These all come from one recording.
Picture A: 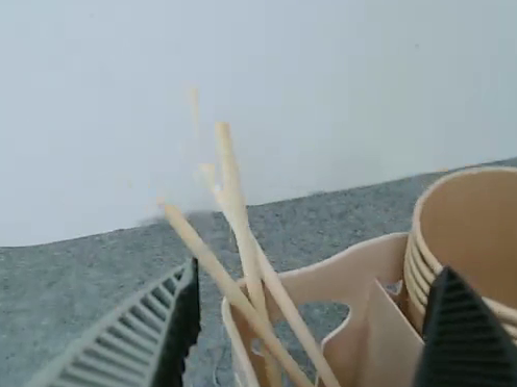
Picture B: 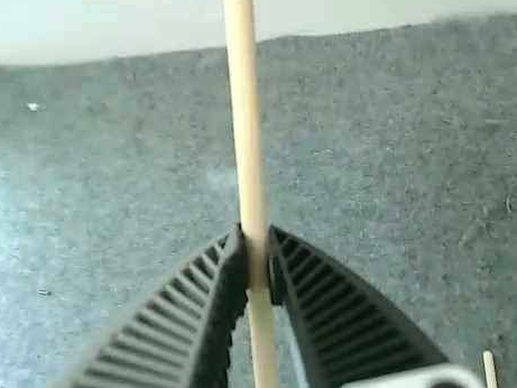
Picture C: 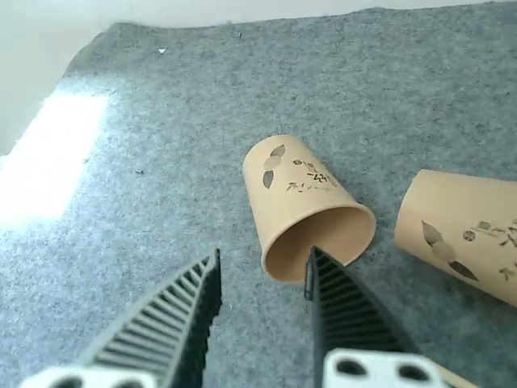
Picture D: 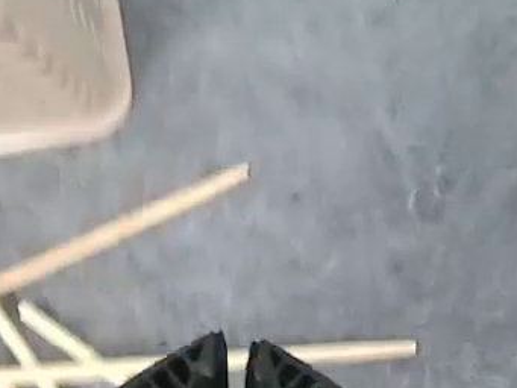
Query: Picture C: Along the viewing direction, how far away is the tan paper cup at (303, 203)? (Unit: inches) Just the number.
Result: 8
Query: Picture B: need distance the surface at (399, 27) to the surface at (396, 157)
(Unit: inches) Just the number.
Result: 5
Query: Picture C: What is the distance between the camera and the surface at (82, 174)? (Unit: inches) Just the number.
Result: 14
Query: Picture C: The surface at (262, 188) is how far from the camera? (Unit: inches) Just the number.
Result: 9
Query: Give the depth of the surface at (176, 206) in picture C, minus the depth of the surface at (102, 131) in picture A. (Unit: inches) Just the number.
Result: -3
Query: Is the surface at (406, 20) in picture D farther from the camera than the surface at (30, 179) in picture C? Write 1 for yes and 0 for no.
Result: 0
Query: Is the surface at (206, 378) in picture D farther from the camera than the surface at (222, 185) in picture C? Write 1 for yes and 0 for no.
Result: 0
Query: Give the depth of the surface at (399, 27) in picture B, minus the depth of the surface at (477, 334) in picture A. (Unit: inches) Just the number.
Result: 14
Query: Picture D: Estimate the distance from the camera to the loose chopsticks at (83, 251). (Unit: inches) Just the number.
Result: 11
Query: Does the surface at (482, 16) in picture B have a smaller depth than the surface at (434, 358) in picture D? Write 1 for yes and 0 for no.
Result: 0
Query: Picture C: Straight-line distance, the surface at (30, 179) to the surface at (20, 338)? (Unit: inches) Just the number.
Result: 7
